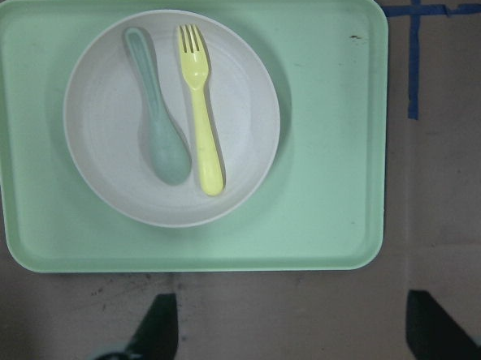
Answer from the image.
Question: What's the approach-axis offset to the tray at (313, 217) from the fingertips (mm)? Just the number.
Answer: 222

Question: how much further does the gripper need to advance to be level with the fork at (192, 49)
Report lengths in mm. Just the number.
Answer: 204

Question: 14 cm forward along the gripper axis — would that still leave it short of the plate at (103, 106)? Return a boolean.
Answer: True

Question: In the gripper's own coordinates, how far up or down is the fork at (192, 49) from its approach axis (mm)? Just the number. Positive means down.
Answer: -146

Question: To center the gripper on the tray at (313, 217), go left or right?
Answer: right

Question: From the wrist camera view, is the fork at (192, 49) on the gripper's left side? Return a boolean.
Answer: True

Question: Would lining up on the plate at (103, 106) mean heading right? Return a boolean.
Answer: False

